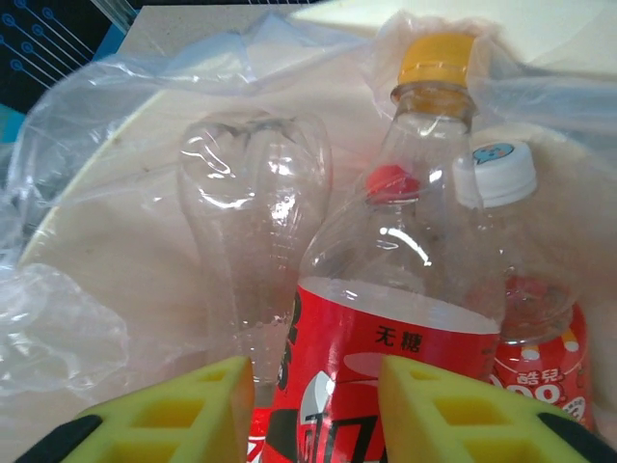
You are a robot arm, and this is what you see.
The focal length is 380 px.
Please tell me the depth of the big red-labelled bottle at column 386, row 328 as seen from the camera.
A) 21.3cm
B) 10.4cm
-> B
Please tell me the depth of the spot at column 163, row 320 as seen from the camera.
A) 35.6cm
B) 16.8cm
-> B
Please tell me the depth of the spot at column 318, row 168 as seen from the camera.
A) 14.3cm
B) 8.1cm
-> A
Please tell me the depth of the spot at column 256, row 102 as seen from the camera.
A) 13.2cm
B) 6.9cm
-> A
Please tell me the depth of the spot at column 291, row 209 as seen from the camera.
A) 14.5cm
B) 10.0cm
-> A
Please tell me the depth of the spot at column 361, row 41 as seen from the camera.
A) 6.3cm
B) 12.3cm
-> B
